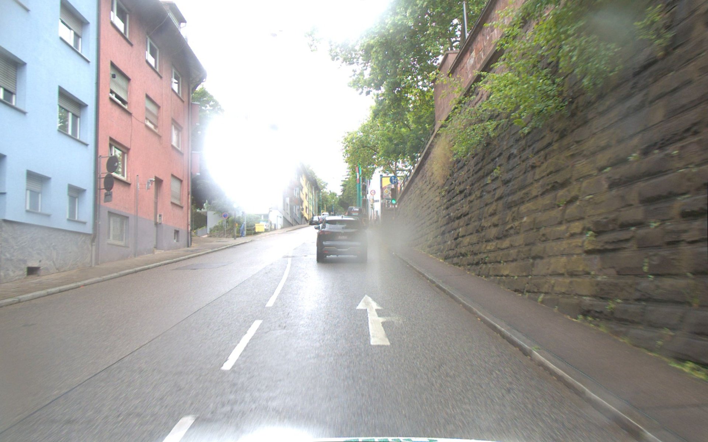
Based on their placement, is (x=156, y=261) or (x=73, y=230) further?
(x=156, y=261)

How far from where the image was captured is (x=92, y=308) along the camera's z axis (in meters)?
11.3

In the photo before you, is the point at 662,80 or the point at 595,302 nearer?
the point at 662,80

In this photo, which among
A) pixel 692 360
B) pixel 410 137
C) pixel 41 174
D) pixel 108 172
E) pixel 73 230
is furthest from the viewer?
pixel 410 137

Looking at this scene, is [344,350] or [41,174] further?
[41,174]

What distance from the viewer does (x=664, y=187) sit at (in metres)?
6.64

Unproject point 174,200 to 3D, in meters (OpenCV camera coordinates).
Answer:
(-9.50, -0.85, 30.60)

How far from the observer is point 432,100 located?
1221 inches

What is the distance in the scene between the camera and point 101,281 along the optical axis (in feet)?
54.2

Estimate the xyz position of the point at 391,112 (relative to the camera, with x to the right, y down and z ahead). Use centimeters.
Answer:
(171, -543, 3240)

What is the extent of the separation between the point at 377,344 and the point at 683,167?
4038 mm

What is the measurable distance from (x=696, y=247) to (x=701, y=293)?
0.49m

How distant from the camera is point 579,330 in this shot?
25.4 ft

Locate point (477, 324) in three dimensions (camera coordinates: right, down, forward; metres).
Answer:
(1.75, 1.52, 8.83)

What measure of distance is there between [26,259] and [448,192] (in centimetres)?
1336

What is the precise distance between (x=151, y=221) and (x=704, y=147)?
24.0m

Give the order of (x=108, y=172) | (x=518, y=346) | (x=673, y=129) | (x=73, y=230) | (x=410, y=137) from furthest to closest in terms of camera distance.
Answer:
(x=410, y=137) → (x=108, y=172) → (x=73, y=230) → (x=518, y=346) → (x=673, y=129)

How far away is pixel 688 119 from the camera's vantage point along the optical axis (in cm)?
643

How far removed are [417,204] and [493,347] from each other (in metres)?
23.0

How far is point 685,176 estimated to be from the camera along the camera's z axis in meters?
6.29

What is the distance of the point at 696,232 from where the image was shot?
5.93 metres

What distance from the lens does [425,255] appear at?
22747mm

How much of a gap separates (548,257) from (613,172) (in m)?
2.41
